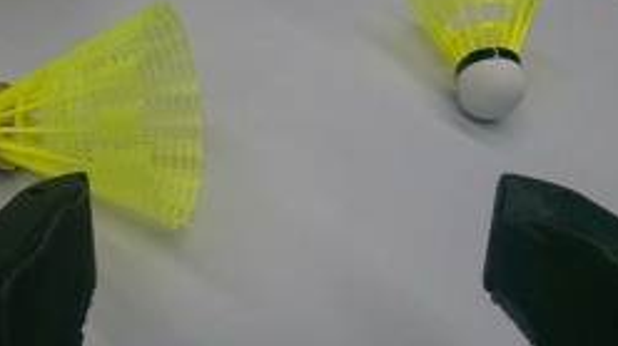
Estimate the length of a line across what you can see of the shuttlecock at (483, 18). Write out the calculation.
Physical size ~ 5.4 cm
Opposite edges: (411, 4), (526, 27)
Apparent size = sqrt((526 - 411)**2 + (27 - 4)**2) = 117 px
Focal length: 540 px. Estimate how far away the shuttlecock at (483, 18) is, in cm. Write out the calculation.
Depth = focal length * physical size / apparent size = 540 * 5.4 / 117 = 24.9 cm
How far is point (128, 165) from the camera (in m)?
0.151
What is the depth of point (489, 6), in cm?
23.2
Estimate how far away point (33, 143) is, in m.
0.158
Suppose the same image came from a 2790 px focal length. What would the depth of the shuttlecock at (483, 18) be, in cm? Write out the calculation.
Depth = focal length * physical size / apparent size = 2790 * 5.4 / 117 = 128.8 cm
